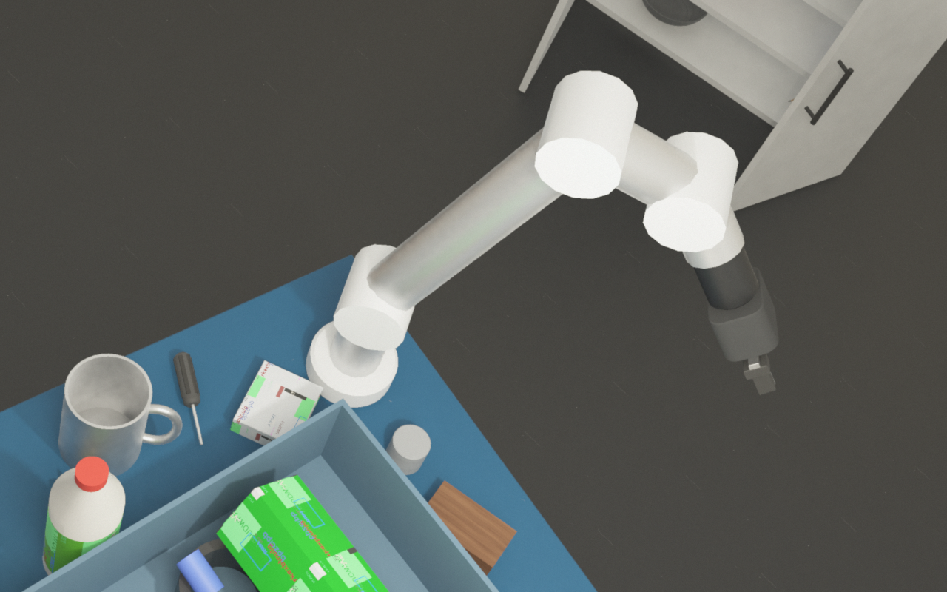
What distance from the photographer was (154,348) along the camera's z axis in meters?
1.722

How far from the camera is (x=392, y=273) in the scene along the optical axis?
5.171 ft

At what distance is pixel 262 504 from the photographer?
4.935 ft

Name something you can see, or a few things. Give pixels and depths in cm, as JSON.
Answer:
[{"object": "bottle", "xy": [81, 513], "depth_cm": 143.0}, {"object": "box", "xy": [275, 404], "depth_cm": 169.5}]

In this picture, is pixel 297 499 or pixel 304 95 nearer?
pixel 297 499

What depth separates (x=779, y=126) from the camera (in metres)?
2.879

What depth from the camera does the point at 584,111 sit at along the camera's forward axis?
134.1 centimetres

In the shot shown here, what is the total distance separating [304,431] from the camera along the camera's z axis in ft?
5.231

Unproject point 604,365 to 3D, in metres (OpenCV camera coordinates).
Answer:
(0.239, 0.128, 2.831)

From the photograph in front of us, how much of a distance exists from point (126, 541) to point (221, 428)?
0.770ft

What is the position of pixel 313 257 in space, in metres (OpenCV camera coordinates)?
(-0.288, -0.069, 2.783)

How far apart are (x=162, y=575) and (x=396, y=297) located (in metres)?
0.372

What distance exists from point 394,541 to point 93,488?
1.228 ft

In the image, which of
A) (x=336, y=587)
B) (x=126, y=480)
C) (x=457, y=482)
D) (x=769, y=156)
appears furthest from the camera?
(x=769, y=156)

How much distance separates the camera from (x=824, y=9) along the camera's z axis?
3024mm

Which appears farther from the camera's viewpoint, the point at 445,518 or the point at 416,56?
the point at 416,56

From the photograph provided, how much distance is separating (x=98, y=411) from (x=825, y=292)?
5.901ft

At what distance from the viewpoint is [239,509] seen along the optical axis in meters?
1.519
